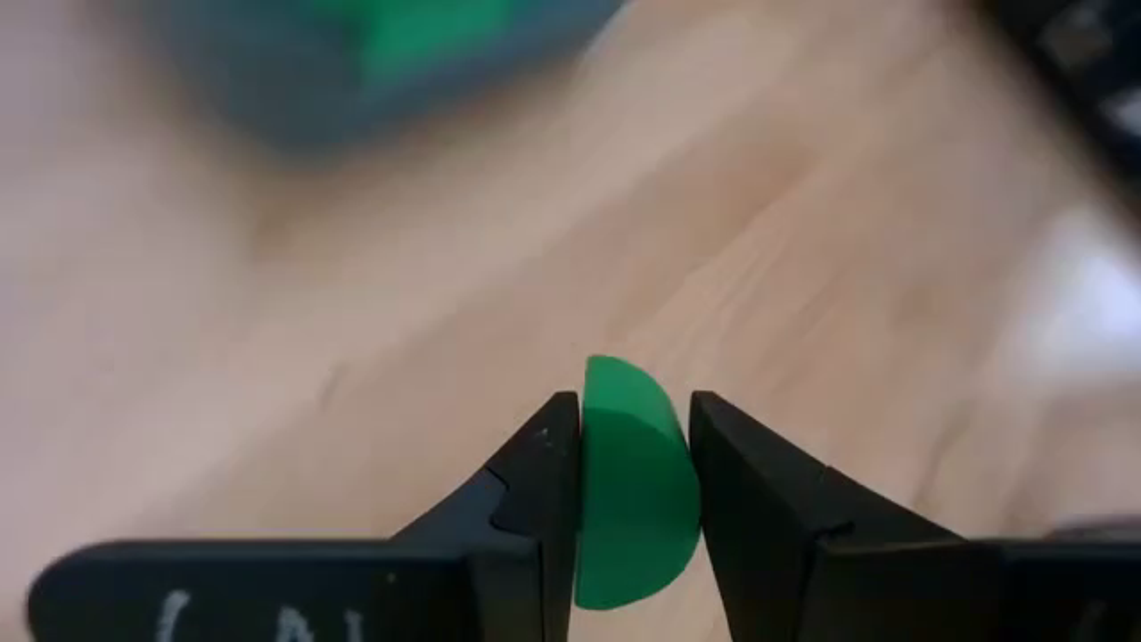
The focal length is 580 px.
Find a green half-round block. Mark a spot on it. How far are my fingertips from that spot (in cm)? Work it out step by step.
Where the fingertips would meet: at (628, 427), depth: about 11.0 cm
Green half-round block: at (635, 480), depth: about 9.0 cm
Forward = object depth - fingertip depth = 9.0 - 11.0 = -2.0 cm
Right of the fingertips: about -0.1 cm
Down from the fingertips: about 0.5 cm
Total distance = sqrt(forward^2 + right^2 + down^2) = sqrt((-2.0)^2 + (-0.1)^2 + 0.5^2) = 2.1 cm
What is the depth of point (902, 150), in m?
0.32
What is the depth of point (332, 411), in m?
0.16
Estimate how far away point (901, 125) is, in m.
0.32
